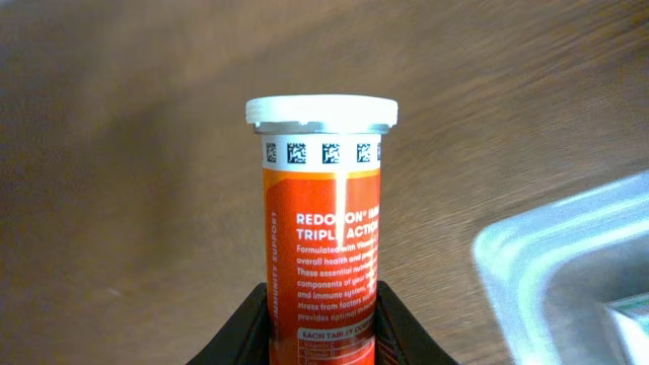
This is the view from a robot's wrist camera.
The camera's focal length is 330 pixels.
please estimate depth for pixel [317, 45]
Measure in inches.

Depth: 9.0 inches.

What's the depth of pixel [335, 271] in this frame in inches?

Looks like 2.8 inches.

What depth does the camera see pixel [322, 130] at in inches?

About 2.6 inches.

